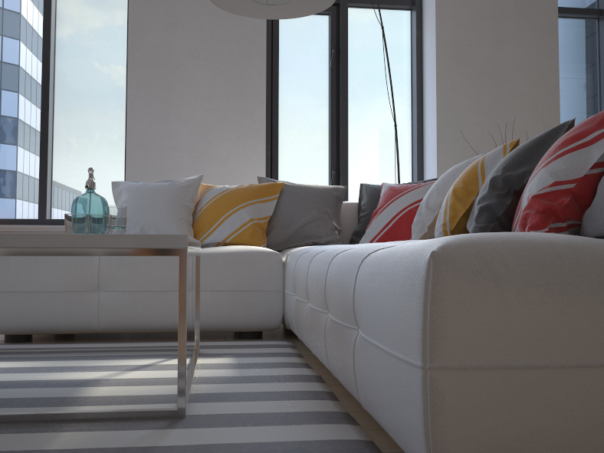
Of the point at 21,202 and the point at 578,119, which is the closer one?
the point at 21,202

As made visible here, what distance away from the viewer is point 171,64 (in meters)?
4.93

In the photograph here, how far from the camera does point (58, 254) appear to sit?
1.60 meters

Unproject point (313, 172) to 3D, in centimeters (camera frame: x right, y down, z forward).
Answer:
(9, -44, 550)

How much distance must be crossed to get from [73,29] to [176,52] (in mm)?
990

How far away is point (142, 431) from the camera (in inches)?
58.9

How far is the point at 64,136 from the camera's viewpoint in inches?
208

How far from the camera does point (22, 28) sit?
17.3 ft

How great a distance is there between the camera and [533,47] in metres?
5.27

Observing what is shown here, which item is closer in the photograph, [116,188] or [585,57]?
[116,188]

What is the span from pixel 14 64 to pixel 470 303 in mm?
5109

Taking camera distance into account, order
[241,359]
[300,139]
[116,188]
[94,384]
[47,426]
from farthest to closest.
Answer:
[300,139]
[116,188]
[241,359]
[94,384]
[47,426]

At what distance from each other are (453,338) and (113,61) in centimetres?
490

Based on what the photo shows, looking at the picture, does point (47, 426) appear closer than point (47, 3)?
Yes

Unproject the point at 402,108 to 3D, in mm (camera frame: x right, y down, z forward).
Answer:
(836, -979, 5608)

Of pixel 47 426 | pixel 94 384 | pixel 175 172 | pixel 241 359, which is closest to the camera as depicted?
pixel 47 426

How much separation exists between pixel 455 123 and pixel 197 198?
2.24 meters

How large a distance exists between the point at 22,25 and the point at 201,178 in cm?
244

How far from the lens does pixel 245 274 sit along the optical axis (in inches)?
122

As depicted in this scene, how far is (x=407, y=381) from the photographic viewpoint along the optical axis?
105cm

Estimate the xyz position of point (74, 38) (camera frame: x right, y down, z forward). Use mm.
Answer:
(-1779, -1471, 5317)

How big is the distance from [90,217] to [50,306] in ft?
2.97

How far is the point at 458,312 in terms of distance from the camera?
3.26 ft
